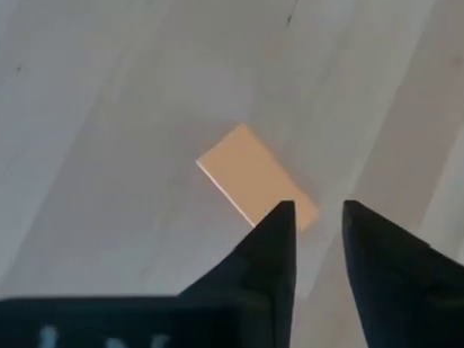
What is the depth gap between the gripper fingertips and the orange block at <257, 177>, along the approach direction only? Close to 7.0 centimetres.
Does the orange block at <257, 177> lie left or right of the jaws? That's left.
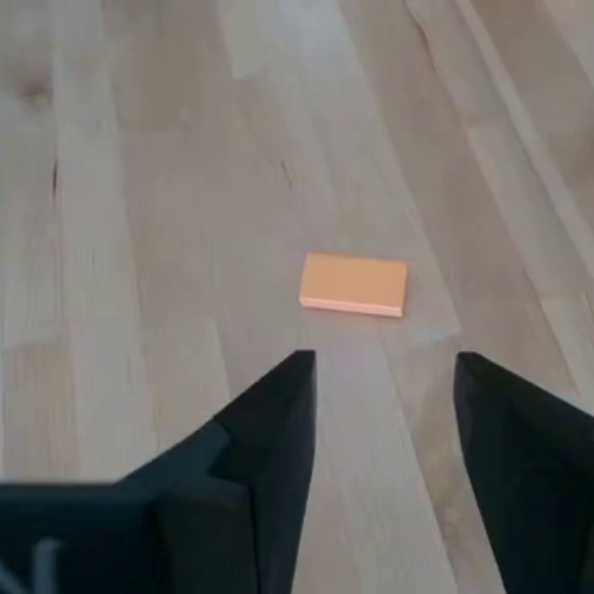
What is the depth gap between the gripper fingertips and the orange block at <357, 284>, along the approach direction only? Close to 20.2 centimetres.
